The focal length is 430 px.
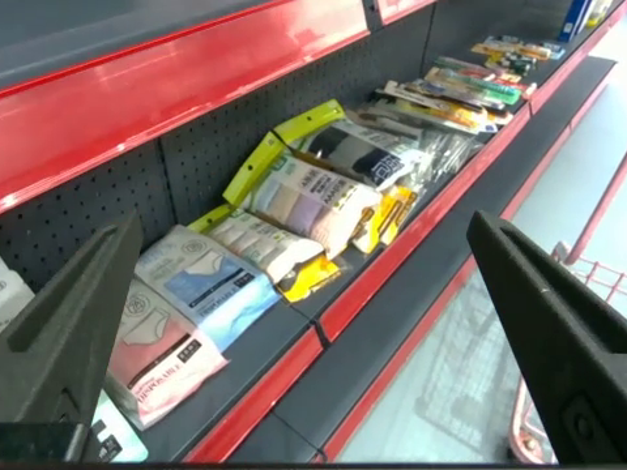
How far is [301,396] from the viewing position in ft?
3.030

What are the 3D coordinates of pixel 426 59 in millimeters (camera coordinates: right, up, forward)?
(306, 479, 1217)

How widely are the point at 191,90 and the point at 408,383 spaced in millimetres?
1028

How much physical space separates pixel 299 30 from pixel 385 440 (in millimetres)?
953

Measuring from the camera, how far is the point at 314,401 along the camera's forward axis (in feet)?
3.015

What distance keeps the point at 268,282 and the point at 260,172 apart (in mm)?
244

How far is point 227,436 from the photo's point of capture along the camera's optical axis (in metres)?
0.495

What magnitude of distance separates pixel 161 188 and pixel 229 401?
349 millimetres

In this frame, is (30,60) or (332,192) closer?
(30,60)

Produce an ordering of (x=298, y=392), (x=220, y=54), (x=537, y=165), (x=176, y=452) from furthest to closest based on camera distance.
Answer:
(x=537, y=165) > (x=298, y=392) > (x=176, y=452) > (x=220, y=54)

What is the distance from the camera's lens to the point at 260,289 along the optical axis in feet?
1.915

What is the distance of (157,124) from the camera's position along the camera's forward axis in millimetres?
210

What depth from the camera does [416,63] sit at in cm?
117.6

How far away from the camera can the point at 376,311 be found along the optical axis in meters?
1.088

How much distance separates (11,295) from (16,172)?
342mm

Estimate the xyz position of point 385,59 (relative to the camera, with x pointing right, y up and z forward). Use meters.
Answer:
(0.171, 0.418, 1.052)

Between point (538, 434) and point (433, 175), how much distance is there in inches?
23.55

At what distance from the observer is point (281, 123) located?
2.742 feet

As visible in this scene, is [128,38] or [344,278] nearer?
[128,38]

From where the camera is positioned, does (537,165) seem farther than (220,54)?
Yes

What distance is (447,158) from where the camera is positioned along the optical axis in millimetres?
859

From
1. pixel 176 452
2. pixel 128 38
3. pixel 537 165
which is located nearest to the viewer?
pixel 128 38

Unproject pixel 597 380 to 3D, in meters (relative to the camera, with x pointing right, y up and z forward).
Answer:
(0.054, -0.028, 0.087)
